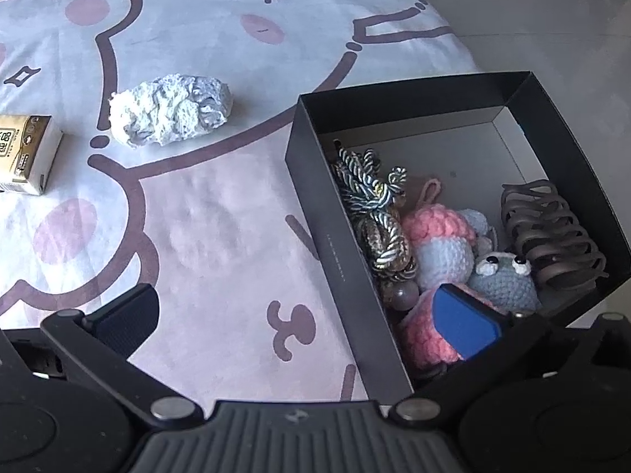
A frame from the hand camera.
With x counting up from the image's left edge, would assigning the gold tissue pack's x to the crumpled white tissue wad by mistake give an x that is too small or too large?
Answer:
Too small.
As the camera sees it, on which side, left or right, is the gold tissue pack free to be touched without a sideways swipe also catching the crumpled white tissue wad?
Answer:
Left.
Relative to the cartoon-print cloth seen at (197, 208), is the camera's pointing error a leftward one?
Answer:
No.
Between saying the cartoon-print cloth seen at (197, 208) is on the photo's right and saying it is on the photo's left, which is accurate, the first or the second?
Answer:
The second.
